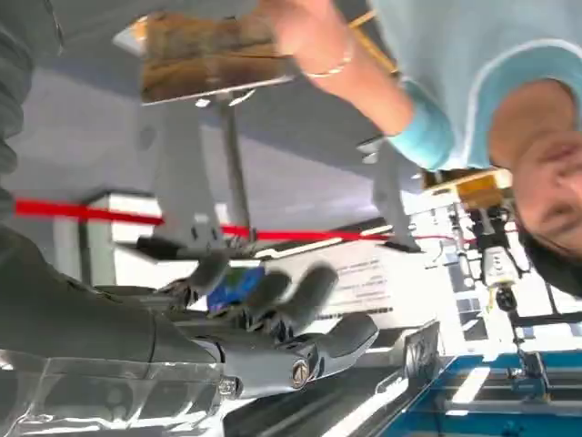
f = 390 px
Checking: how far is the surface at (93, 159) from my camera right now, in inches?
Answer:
109.8 inches
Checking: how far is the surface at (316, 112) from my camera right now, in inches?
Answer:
108.5 inches
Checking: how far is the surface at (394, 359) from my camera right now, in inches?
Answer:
270.8 inches
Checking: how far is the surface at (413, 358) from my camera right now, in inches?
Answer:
184.3 inches
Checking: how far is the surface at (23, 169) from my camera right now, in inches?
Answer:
107.6 inches
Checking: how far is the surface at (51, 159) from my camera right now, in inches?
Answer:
105.1 inches
